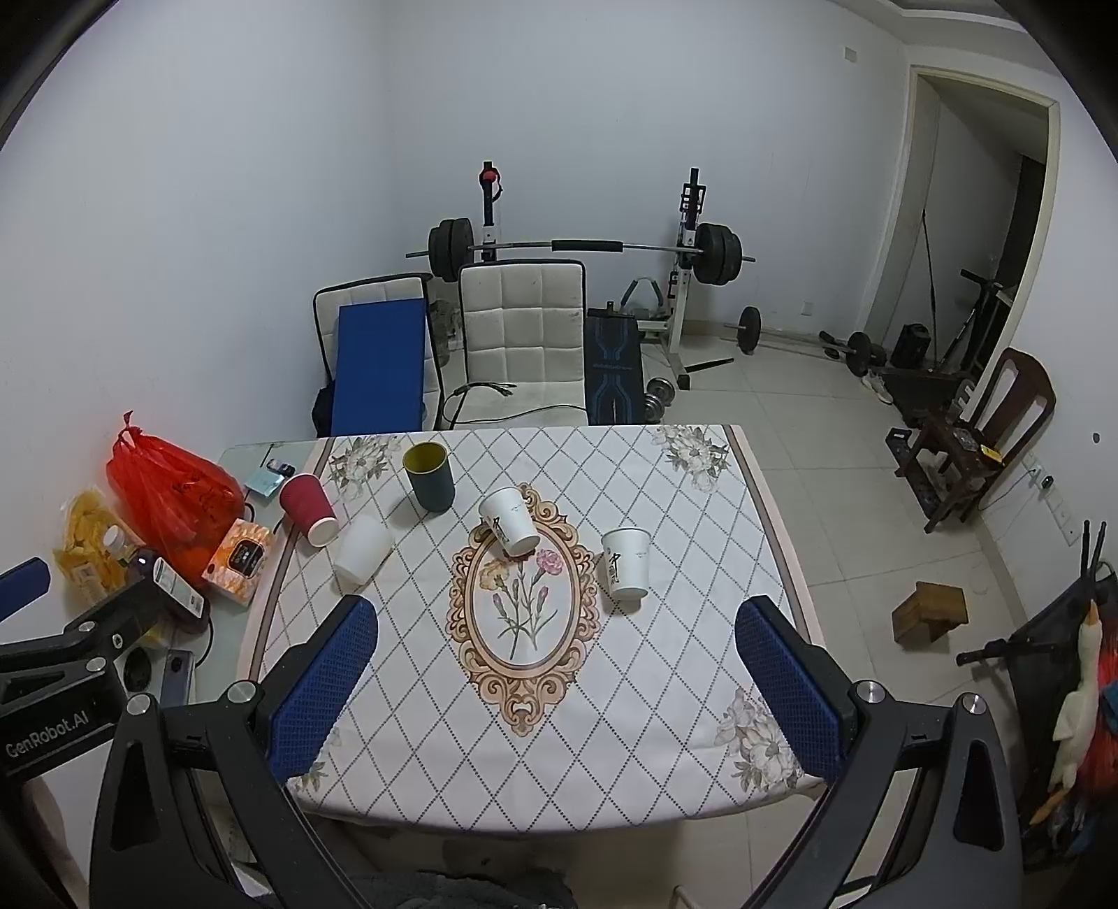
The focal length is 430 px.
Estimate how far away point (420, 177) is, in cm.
183.4
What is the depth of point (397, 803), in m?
0.398
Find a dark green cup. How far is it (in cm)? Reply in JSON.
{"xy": [425, 462], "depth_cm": 69.5}
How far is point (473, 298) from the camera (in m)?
1.297
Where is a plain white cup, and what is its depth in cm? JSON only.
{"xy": [506, 516], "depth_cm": 64.5}
